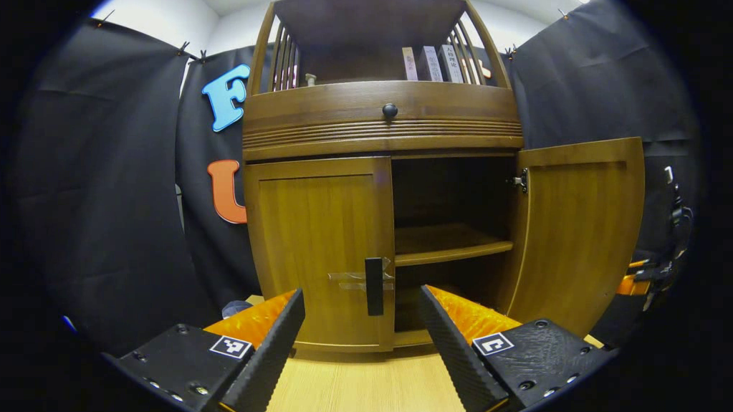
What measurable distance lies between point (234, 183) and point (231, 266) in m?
0.416

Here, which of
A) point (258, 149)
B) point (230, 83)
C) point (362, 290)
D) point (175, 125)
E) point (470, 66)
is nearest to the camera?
point (258, 149)

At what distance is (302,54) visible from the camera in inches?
24.88

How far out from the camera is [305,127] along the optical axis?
13.94 inches

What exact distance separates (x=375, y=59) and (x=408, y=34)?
0.545 feet

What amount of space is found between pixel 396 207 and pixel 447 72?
1.671 feet

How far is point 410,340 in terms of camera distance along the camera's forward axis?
47.0 centimetres

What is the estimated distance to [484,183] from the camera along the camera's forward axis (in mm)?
532

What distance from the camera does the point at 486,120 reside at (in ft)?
1.154

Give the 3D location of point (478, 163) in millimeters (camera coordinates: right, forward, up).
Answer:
(303, 557, 126)

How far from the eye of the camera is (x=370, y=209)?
0.381m

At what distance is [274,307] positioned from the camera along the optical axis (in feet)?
0.390

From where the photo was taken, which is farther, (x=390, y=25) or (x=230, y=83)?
(x=230, y=83)

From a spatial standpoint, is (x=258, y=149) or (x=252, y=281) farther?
(x=252, y=281)

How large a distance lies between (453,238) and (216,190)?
0.880 meters

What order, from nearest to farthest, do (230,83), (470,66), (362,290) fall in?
(362,290) < (470,66) < (230,83)

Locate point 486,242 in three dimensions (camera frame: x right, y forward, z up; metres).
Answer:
(0.252, 0.430, -0.091)

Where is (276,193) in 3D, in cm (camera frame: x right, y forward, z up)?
(-15.4, 37.0, 2.2)

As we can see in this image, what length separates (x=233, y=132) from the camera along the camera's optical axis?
78.7 cm

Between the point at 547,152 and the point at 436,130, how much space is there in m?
0.199

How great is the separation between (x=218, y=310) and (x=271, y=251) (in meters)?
0.885

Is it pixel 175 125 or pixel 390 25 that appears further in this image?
pixel 175 125

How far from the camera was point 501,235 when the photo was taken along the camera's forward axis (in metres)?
0.447
